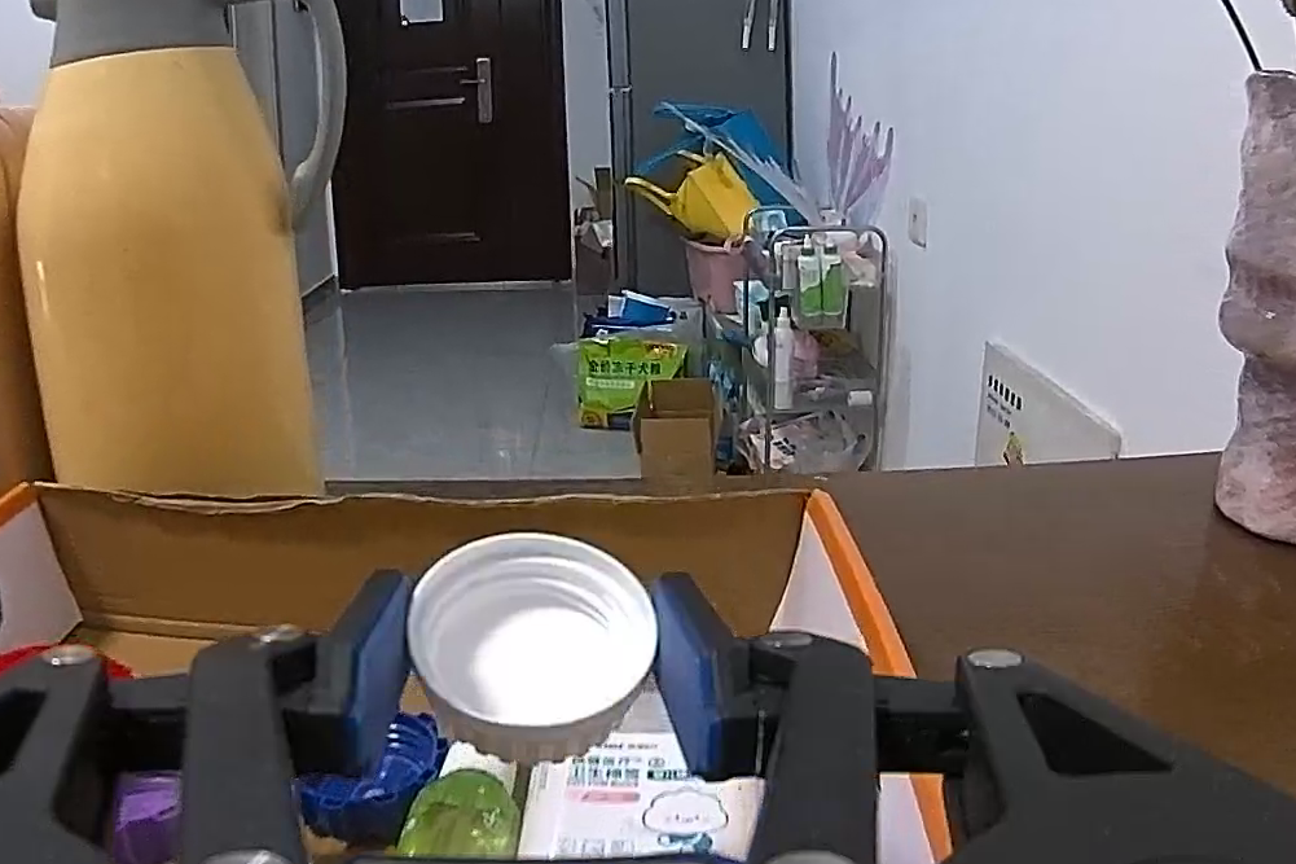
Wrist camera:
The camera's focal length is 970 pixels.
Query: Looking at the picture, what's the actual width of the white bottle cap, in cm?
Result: It measures about 3.6 cm.
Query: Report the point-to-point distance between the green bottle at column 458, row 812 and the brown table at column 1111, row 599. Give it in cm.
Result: I'd say 31.2 cm.
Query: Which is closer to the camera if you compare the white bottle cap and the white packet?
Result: The white bottle cap, I think.
